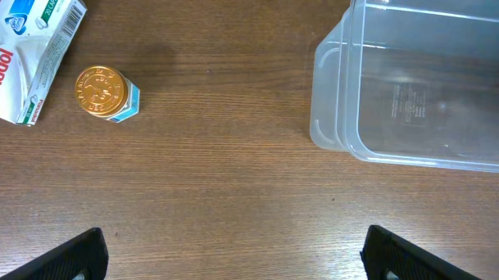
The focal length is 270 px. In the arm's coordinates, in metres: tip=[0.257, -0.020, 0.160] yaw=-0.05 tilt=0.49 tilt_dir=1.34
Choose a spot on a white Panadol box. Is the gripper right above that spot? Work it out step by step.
White Panadol box: at (34, 26)
Where the gripper would land: (220, 185)
Offset right in the image ≈ -0.159 m
Offset up in the image ≈ 0.138 m
Image right, in the arm's axes = (cos(yaw), sin(yaw)) = (cos(-0.05), sin(-0.05)) = (0.999, -0.050)
Image up, in the arm's axes = (-sin(yaw), cos(yaw)) = (0.050, 0.999)
Move = offset right × image right + offset up × image up = -0.159 × (0.999, -0.050) + 0.138 × (0.050, 0.999) = (-0.152, 0.146) m
Goal = tip + move = (0.257, -0.020) + (-0.152, 0.146) = (0.105, 0.126) m
Distance to move = √((-0.152)² + 0.146²) = 0.211 m
Lined up (within 0.02 m)? 0.211 ≥ 0.02, so no
